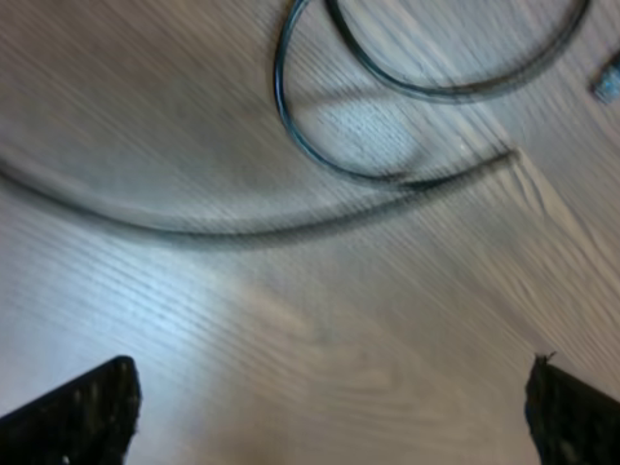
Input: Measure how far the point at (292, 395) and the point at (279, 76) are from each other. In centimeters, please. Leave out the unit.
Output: 20.3
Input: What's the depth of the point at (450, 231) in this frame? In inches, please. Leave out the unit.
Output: 9.7
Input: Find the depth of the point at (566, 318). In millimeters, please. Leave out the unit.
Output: 288
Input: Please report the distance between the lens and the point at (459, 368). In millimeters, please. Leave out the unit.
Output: 294
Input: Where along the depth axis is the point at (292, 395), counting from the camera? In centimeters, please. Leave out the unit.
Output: 28.5
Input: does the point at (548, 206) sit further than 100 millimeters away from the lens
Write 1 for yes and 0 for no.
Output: 1
